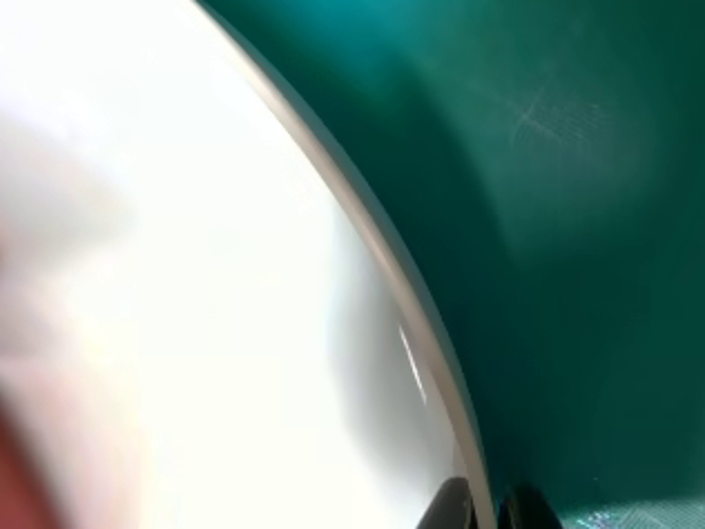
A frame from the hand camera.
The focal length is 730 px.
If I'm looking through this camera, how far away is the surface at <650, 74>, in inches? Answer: about 2.9 in
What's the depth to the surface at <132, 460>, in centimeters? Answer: about 11.9 cm
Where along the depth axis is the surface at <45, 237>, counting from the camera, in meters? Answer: about 0.111 m
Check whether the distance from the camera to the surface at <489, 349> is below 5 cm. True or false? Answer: false
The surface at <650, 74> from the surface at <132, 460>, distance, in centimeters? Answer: about 9.4 cm
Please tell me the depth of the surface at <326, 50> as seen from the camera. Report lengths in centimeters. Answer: about 8.7 cm
